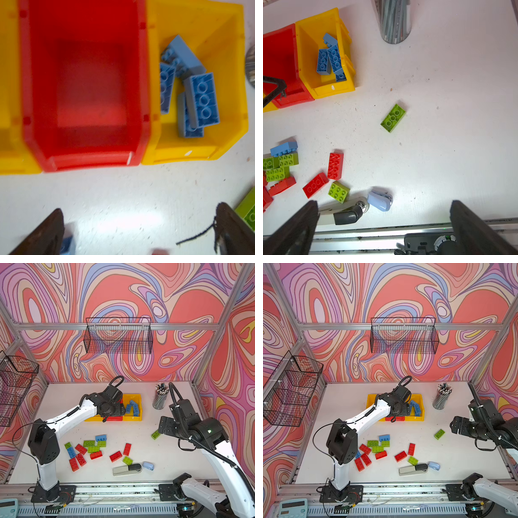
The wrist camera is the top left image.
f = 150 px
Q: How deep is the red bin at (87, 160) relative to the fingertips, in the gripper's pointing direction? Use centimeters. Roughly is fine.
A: 9 cm in the pointing direction.
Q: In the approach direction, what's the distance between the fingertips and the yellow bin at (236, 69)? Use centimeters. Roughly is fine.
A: The yellow bin at (236, 69) is 13 cm ahead.
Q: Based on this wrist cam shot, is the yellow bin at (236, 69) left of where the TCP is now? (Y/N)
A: N.
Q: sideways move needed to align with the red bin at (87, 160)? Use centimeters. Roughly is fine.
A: Best guess: 5 cm to the left.
